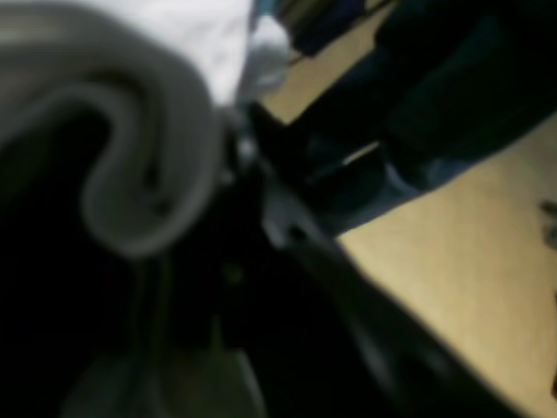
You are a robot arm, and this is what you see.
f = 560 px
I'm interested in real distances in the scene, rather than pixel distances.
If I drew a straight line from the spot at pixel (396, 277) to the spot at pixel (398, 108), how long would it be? 2 feet
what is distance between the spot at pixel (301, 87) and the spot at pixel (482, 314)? 2 feet
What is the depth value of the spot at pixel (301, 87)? 5 feet
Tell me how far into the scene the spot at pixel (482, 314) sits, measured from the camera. 5 feet
